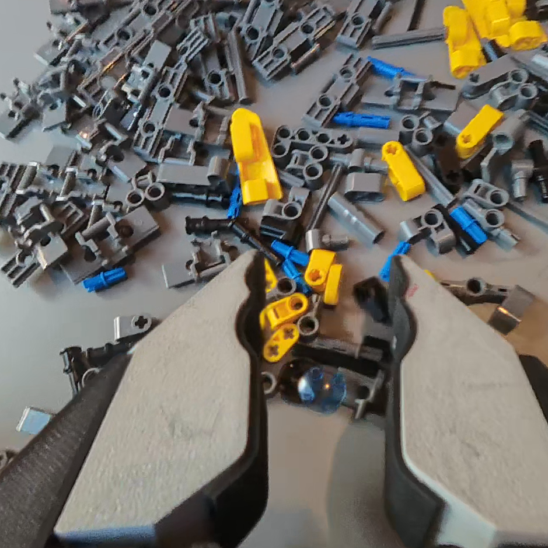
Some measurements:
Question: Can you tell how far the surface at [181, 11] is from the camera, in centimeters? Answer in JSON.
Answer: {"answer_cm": 21.8}

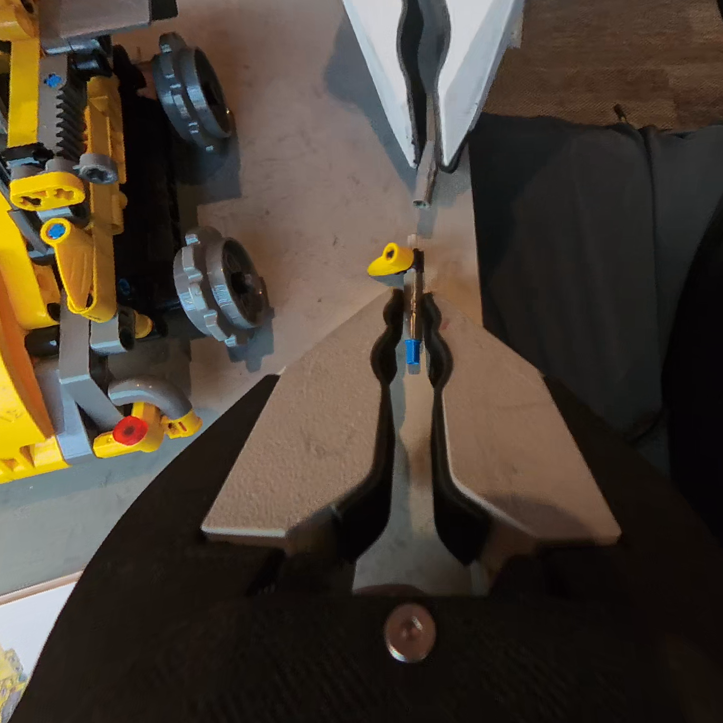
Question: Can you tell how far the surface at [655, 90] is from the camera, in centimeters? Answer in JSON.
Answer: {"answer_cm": 89.5}

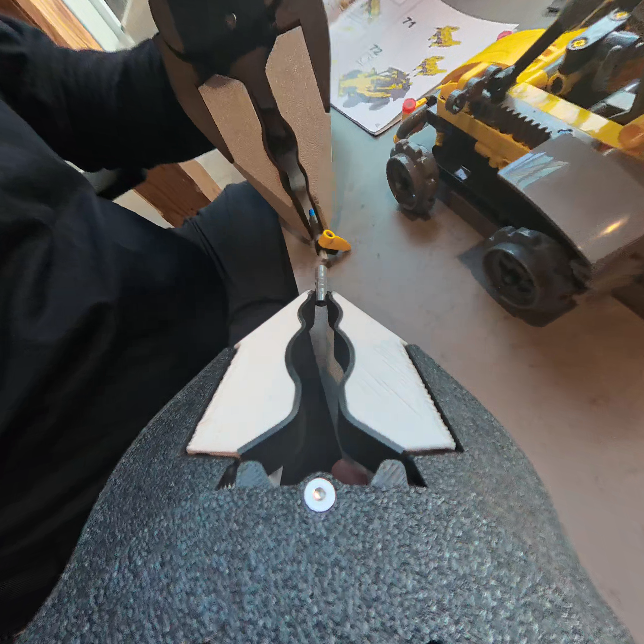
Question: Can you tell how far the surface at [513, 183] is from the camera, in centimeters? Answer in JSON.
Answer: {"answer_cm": 8.8}

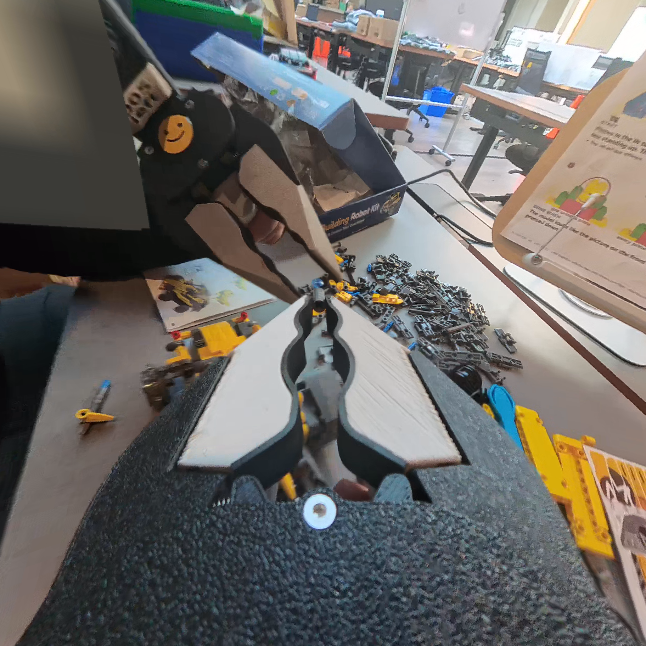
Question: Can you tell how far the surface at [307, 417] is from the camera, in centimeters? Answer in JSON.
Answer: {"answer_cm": 22.7}

